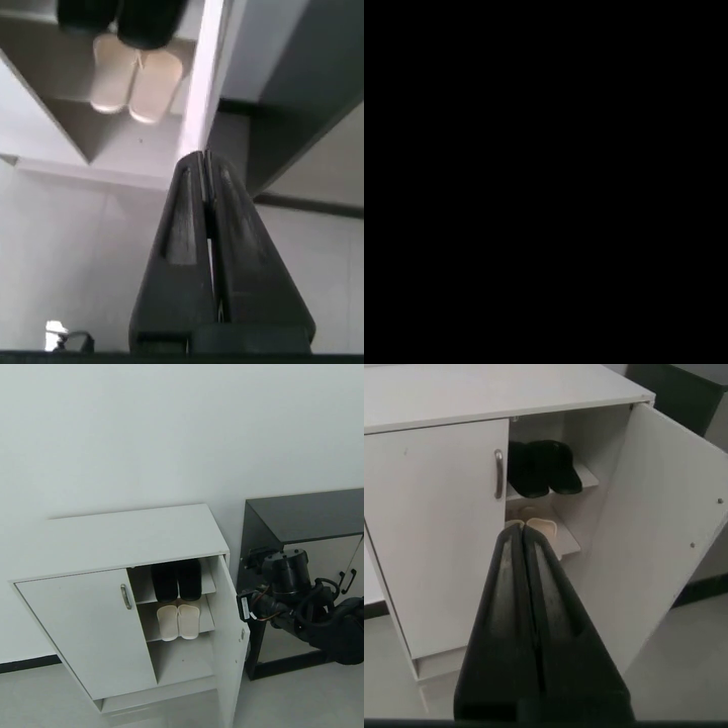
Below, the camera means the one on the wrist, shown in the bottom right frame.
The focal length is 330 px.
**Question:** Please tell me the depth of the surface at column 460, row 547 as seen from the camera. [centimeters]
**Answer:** 64.1

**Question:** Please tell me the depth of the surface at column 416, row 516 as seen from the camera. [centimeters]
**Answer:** 54.4

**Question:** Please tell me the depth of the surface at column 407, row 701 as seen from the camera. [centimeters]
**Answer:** 93.8

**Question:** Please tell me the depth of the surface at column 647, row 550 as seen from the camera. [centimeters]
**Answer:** 71.0

